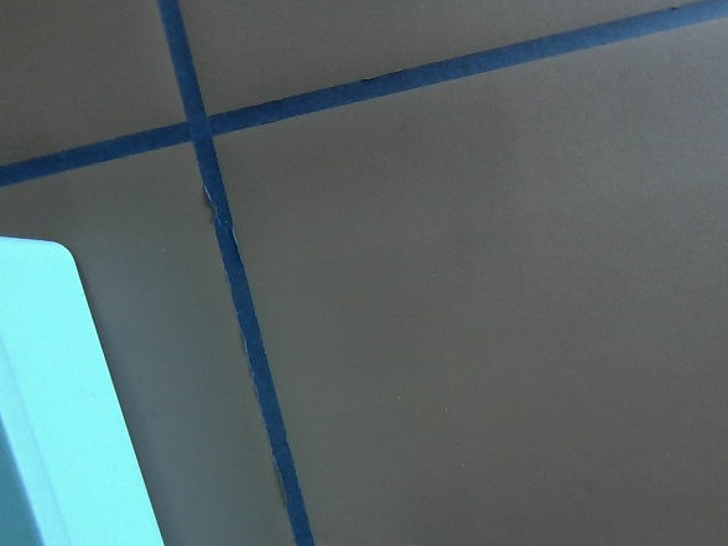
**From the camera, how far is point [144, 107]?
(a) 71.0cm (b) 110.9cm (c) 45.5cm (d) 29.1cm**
(d) 29.1cm

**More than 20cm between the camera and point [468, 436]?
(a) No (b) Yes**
(b) Yes

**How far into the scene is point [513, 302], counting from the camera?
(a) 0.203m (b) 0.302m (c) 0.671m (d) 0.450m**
(b) 0.302m

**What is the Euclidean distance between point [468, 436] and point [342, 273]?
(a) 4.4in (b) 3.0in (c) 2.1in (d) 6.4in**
(a) 4.4in

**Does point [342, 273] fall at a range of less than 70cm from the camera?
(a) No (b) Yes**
(b) Yes

